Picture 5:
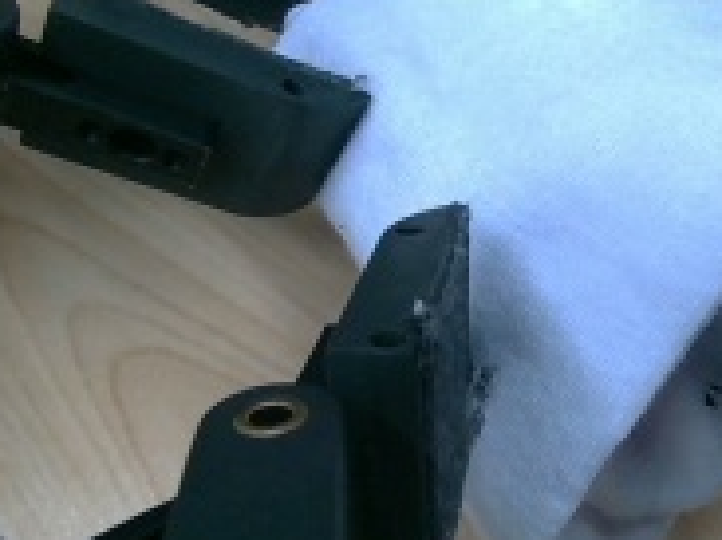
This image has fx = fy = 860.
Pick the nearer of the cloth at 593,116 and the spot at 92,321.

the cloth at 593,116

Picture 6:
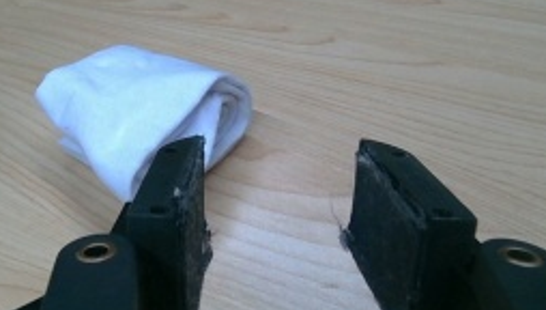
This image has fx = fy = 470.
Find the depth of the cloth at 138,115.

about 19.5cm

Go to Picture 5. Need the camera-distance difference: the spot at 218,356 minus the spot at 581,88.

about 5.8cm

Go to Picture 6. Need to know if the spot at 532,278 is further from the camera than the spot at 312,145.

no

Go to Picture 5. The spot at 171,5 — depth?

about 20.5cm

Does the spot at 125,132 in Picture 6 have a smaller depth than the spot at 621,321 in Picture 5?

no

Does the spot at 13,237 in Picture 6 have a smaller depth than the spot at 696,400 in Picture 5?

no

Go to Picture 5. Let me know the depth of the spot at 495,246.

about 9.3cm

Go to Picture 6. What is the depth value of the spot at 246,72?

about 28.1cm

